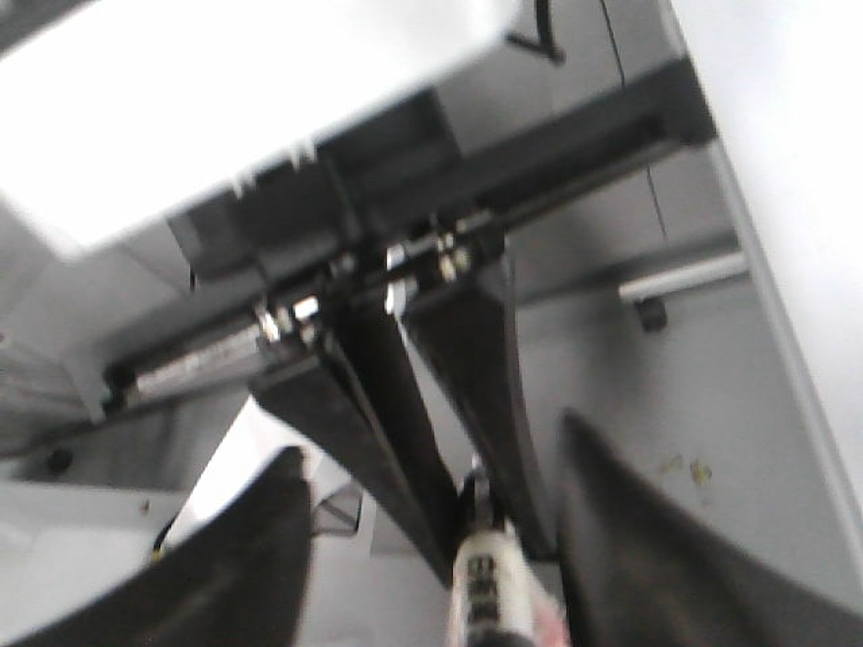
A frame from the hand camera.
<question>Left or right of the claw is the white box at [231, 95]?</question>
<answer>left</answer>
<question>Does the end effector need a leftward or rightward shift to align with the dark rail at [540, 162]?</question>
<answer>right</answer>
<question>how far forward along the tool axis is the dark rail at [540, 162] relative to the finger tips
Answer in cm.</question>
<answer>4</answer>
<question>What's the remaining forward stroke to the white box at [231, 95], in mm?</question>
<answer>12</answer>
